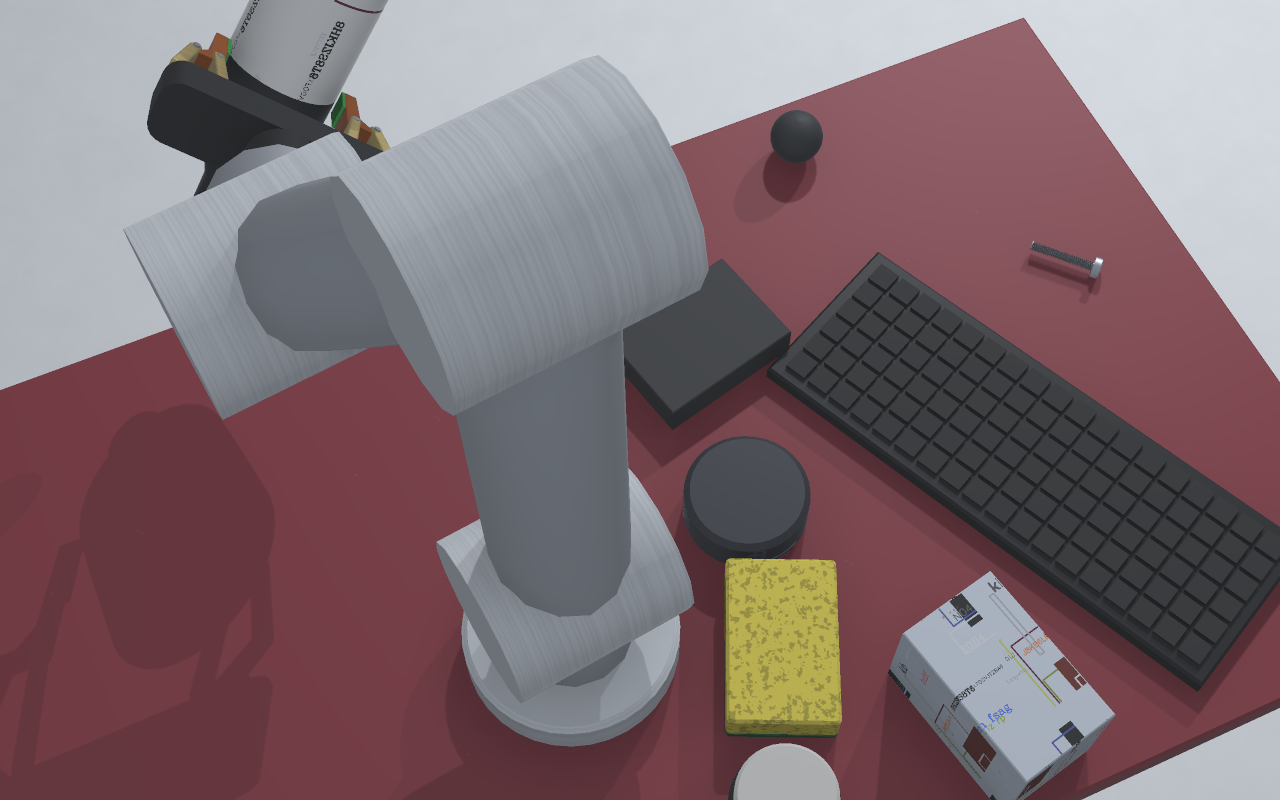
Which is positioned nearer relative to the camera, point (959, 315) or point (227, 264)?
point (227, 264)

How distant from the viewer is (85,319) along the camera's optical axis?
219.2 cm

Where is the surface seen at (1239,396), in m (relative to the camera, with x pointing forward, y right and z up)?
(1.203, 0.425, 0.002)

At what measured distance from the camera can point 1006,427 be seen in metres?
1.17

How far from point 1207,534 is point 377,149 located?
23.60 inches

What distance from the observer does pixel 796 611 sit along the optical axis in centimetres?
109.6

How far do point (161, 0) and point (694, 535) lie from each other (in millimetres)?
1630

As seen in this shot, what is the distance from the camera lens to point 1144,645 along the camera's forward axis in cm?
110.5

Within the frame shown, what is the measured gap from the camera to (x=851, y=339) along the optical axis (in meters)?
1.21

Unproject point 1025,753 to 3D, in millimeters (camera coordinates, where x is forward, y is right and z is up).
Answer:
(1005, 228, -209)

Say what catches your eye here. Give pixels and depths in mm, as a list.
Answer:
- box (702, 345): 1194 mm
- can (746, 499): 1129 mm

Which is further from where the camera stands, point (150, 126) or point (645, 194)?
point (150, 126)

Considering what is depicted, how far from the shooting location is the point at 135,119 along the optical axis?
234.2cm

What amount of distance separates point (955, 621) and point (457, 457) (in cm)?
36.4

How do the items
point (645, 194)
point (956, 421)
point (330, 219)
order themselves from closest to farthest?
point (645, 194) → point (330, 219) → point (956, 421)

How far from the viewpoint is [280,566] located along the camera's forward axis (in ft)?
3.76

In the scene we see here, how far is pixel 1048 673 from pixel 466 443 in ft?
1.37

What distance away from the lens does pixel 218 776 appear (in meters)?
1.08
